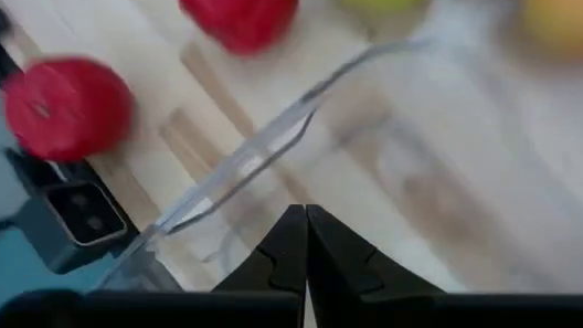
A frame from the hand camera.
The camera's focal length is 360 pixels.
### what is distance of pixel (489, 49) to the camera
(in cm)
Somewhere near 20.7cm.

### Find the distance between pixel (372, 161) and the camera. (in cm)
Its depth is about 21.7cm.

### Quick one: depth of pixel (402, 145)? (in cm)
Maybe 21.4cm.

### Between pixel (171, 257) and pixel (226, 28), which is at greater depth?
Looks like pixel (171, 257).

